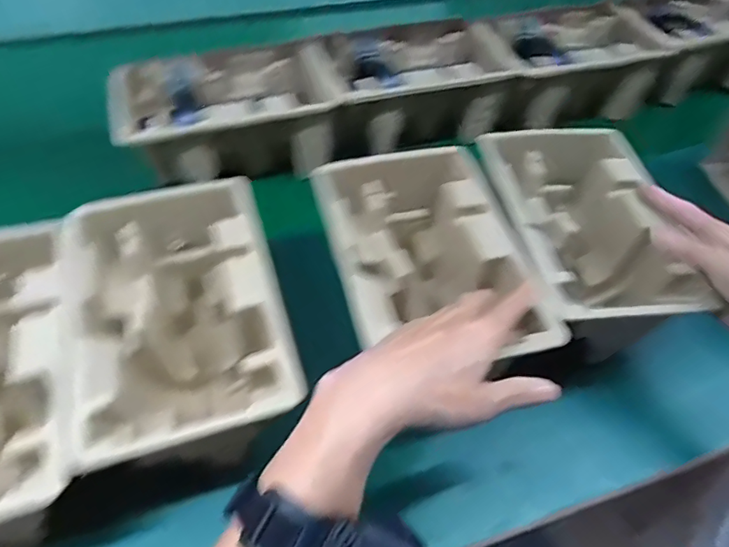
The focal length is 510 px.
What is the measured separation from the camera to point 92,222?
41.3cm

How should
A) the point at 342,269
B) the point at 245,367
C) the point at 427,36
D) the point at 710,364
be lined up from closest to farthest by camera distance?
the point at 245,367 < the point at 342,269 < the point at 710,364 < the point at 427,36

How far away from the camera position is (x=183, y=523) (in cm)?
43.7

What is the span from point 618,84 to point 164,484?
69.6cm

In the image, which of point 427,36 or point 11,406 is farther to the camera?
point 427,36

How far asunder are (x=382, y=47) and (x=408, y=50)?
0.204ft

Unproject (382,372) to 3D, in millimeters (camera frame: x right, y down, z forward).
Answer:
(10, 54, 275)

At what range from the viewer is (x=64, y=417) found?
1.033 ft

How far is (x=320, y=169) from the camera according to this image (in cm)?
47.7

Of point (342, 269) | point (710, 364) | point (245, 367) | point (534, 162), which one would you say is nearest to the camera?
point (245, 367)

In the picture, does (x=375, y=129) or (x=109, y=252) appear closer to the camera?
(x=109, y=252)

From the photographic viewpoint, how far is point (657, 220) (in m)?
0.434

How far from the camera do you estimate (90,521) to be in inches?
15.70

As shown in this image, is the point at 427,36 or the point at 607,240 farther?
the point at 427,36

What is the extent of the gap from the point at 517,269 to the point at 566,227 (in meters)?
0.077

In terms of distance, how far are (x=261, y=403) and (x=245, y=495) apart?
0.250ft

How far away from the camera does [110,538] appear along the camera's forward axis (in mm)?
404

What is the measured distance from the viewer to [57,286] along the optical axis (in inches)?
14.94

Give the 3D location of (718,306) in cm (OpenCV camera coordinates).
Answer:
(26.8, 2.5, 38.3)

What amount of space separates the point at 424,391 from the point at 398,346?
0.029m

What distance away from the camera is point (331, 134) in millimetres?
578

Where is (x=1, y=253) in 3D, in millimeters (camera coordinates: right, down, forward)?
(-314, -17, 438)

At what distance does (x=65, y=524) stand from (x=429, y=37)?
63.5 cm
